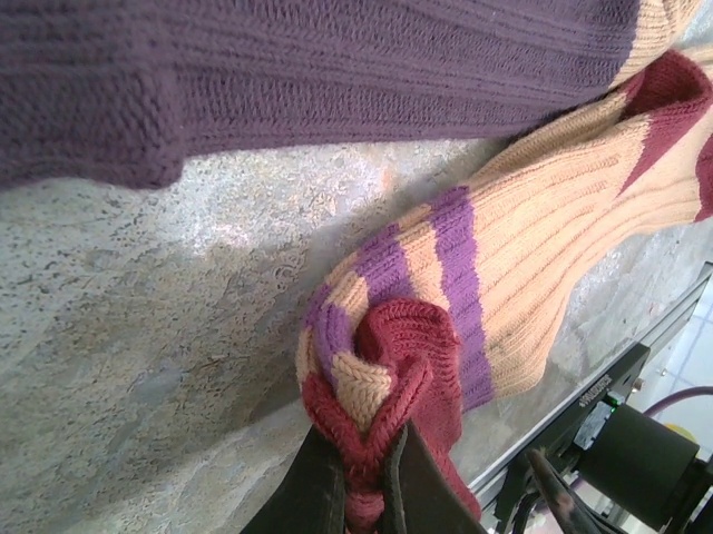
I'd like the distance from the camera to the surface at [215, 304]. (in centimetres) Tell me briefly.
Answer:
Close to 7.8 cm.
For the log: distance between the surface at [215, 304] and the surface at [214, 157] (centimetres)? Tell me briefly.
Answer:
It's about 2.6 cm.
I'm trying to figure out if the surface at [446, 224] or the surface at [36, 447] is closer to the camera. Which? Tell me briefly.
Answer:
The surface at [36, 447], by the look of it.
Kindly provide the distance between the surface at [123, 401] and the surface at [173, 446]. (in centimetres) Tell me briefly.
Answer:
The distance is about 1.7 cm.
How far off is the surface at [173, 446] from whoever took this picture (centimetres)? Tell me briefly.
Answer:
Estimated at 8.4 cm.
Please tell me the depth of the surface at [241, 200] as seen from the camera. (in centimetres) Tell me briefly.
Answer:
The camera is 7.3 cm from the surface at [241, 200].
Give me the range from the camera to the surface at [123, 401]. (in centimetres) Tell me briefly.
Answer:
It's about 7.4 cm away.
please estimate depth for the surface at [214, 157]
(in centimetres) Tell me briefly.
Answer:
Looks like 6.8 cm.
